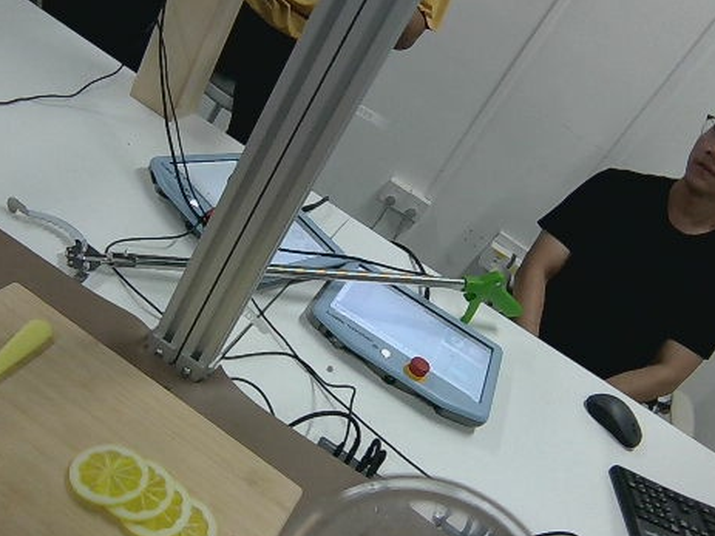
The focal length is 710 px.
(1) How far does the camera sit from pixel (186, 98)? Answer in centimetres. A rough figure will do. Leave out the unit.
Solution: 131
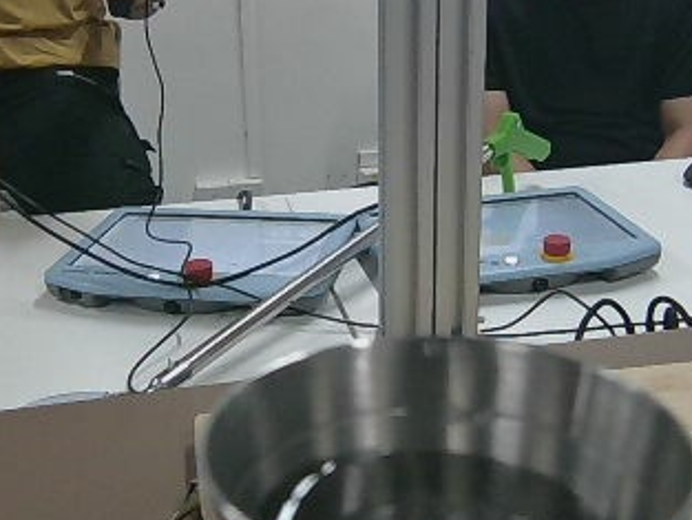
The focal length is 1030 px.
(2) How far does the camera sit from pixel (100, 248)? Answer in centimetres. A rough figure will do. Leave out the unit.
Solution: 112
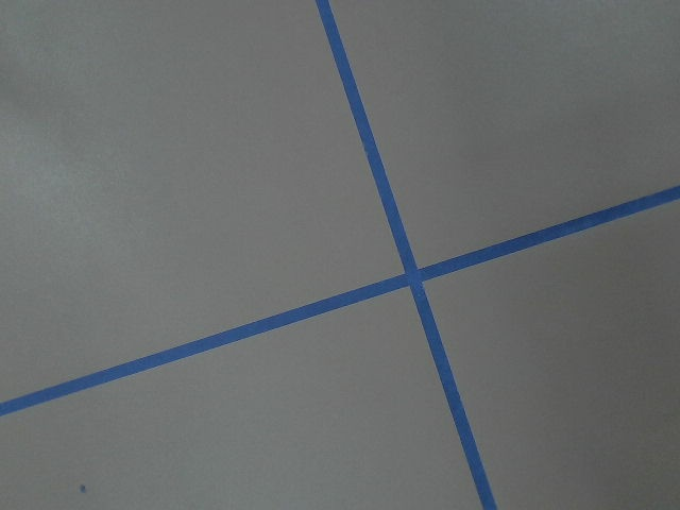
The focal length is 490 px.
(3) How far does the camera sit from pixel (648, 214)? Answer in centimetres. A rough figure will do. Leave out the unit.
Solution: 37
